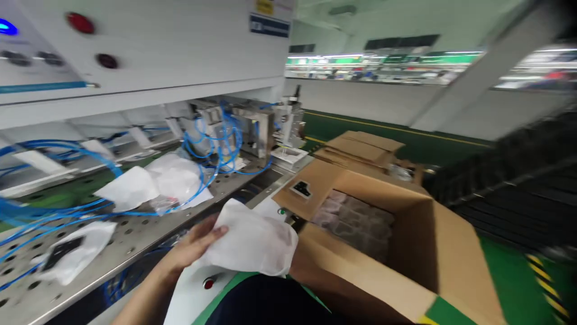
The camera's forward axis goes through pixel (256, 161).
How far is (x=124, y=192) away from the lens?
569mm

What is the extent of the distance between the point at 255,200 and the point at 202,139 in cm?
42.1

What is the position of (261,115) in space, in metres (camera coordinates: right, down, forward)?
(0.019, -0.211, 0.492)

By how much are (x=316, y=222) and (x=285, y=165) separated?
16.64 inches

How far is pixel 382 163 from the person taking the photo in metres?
1.953

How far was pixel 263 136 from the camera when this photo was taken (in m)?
0.564

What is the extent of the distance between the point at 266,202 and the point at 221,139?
0.400 metres

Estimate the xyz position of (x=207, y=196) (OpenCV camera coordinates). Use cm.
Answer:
(-19.7, 18.6, 57.2)

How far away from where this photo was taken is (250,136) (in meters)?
0.976

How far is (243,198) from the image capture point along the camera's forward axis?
83.2 centimetres

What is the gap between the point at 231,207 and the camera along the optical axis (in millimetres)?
320

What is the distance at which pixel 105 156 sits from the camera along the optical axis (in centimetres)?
54.0

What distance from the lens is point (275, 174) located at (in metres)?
0.807

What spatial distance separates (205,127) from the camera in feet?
1.810

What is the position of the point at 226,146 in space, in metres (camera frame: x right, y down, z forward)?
(-0.132, -0.086, 0.623)
